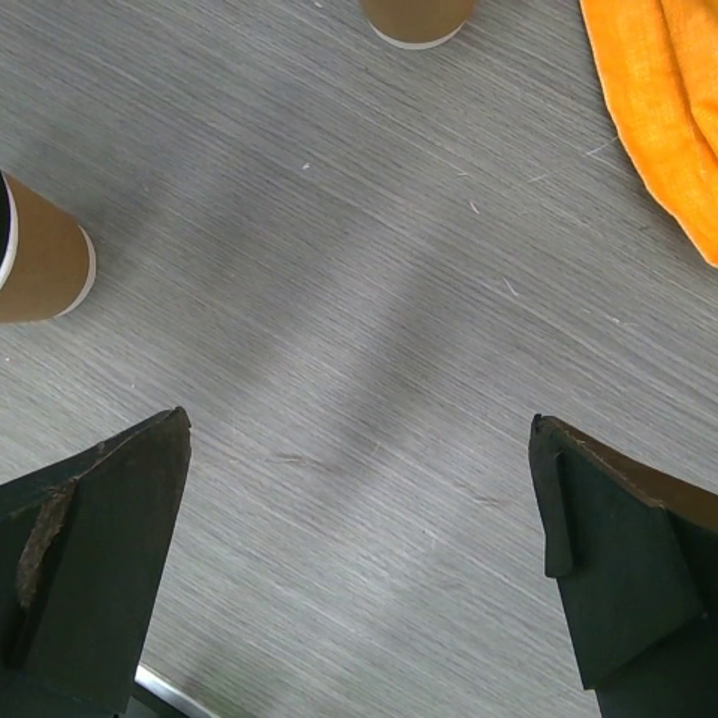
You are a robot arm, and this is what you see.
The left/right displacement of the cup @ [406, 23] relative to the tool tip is 21 millimeters to the right.
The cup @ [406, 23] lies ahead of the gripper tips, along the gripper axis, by 234 millimeters.
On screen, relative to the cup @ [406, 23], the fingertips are lower.
